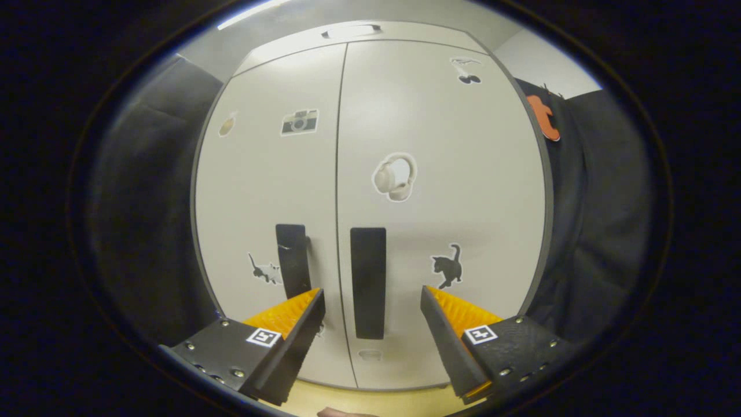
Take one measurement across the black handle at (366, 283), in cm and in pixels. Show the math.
True size ≈ 3.1 cm
Edges: (352, 283), (385, 283)
Size in the image = 385 - 352 = 33 px
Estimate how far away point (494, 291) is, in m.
0.184
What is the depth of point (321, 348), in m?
0.216
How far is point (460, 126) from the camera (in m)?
0.175
